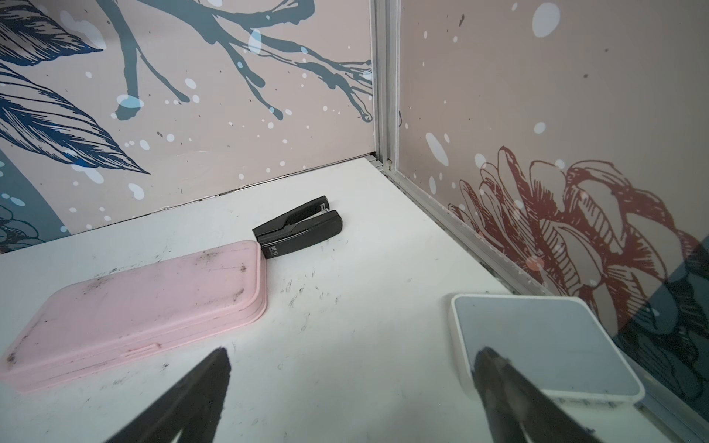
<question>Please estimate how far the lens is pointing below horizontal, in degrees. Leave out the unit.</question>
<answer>37</answer>
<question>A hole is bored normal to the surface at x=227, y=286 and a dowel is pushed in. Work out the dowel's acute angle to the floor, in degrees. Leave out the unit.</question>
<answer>90</answer>
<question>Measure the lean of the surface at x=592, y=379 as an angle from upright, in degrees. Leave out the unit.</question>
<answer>88</answer>
